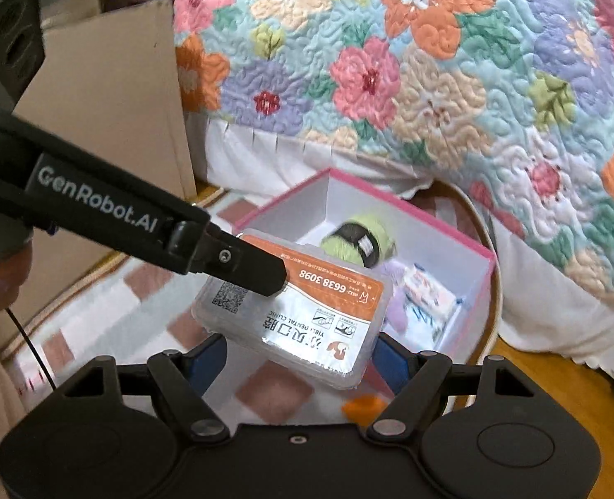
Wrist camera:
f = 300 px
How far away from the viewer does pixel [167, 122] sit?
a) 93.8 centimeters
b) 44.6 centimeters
b

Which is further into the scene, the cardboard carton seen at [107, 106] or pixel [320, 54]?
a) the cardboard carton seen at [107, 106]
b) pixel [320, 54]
b

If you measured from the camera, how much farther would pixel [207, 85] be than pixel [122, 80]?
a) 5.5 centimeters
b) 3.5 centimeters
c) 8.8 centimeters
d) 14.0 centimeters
d

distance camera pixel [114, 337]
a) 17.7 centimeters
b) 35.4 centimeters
b

